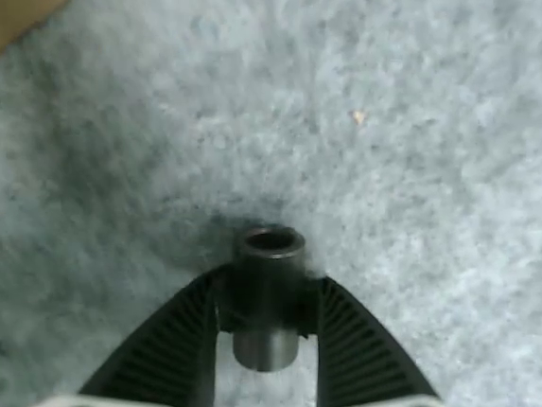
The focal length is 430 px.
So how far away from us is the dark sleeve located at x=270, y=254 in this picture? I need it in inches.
Roughly 4.0 in.
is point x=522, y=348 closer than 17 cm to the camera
Yes.
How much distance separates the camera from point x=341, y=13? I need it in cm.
It's about 10.8 cm away.
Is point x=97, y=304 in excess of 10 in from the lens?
No.
